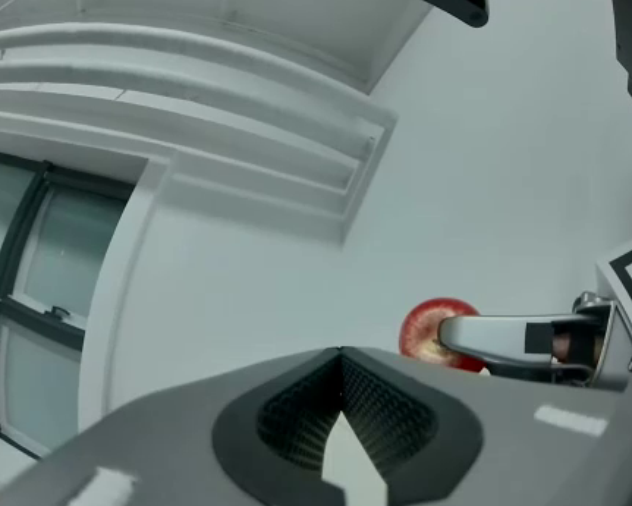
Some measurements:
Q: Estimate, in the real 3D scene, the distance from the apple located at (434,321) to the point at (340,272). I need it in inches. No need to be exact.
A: 36
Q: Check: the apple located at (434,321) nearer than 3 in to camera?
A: no
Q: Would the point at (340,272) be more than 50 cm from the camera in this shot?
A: yes
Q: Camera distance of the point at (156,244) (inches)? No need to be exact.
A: 33
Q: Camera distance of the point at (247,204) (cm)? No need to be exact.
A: 104
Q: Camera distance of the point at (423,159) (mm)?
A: 715
